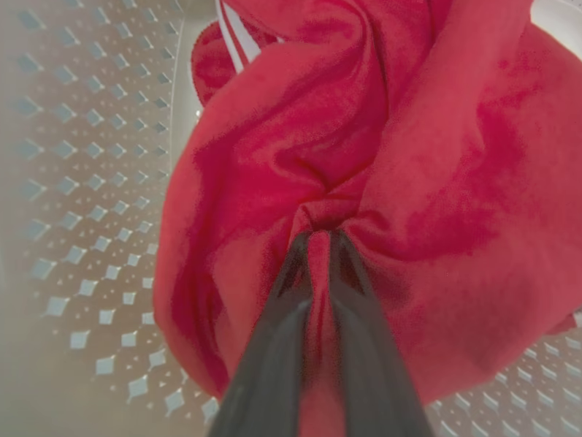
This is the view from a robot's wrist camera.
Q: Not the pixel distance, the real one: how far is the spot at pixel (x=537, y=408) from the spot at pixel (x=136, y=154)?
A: 22cm
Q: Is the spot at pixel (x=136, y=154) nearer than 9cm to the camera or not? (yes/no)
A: no
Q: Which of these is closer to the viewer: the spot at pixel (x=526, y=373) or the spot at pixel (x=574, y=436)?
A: the spot at pixel (x=574, y=436)
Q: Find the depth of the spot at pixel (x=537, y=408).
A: 15cm
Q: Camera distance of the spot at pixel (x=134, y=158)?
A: 17cm
